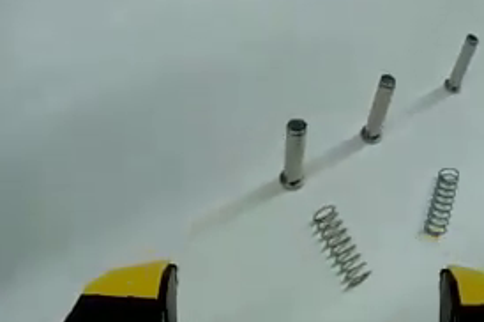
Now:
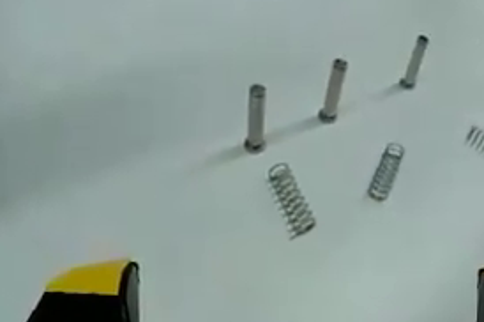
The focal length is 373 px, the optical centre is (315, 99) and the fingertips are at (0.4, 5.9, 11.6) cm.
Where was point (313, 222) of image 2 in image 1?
[367, 270]
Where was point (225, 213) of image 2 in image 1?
[266, 267]
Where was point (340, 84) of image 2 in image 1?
[386, 104]
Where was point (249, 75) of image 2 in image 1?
[276, 87]
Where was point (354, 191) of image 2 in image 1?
[408, 229]
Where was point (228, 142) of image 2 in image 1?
[261, 176]
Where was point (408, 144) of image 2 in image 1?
[462, 165]
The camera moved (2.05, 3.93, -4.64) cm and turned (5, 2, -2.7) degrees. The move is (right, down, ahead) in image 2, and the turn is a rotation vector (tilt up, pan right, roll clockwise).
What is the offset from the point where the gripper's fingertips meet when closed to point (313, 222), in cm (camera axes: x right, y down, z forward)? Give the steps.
Match in image 1: (367, 270)
Lens distortion: too large to triangulate
Estimated depth ≈ 24.8 cm
Right of the camera ≈ -0.1 cm
Down from the camera ≈ 8.5 cm
From the fingertips = (right, down, depth) − fingertips = (-0.1, 8.5, 24.8) − (0.4, 5.9, 11.6) = (-0.5, 2.6, 13.2) cm
Is that point where the fingertips would close? no
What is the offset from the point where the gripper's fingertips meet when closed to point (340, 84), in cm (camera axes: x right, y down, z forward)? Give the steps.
Match in image 1: (386, 104)
Lens distortion: small
With the camera's turn undone = (386, 104) rotated by (-5, -2, 2.7) degrees = (372, 140)
Parallax in y = 140 − 84 = 56 px
Pixels from centre = 140 − 99 = 41 px
Depth = (focal length × move down − pixels from centre × move ahead) / parallax = (373 × 3.93 − 41 × (-4.64)) / 56 = (1465.89 − (-190.24)) / 56 = 1656.13 / 56 = 29.6 cm
Right of the camera = (x − centre x) × depth / focal length = (340 − 315) × 29.6 / 373 = 2.0 cm
Down from the camera = (y − centre y) × depth / focal length = (84 − 99) × 29.6 / 373 = -1.2 cm
From the fingertips = (right, down, depth) − fingertips = (2.0, -1.2, 29.6) − (0.4, 5.9, 11.6) = (1.6, -7.1, 18.0) cm
Is that point where the fingertips would close? no
